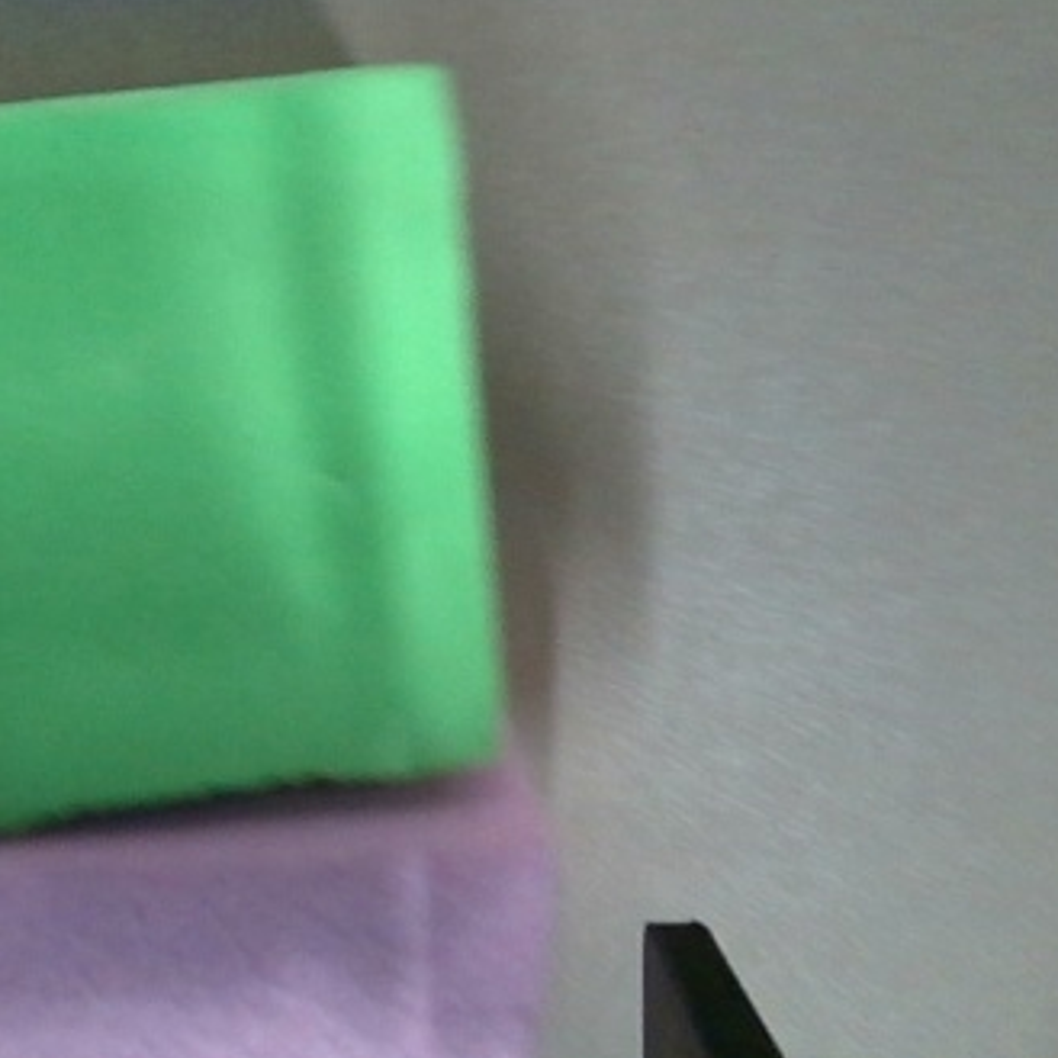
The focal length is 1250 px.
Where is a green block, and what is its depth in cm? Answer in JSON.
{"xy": [85, 390], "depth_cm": 9.6}
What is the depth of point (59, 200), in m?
0.092
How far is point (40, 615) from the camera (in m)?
0.101
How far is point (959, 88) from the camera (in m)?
0.150
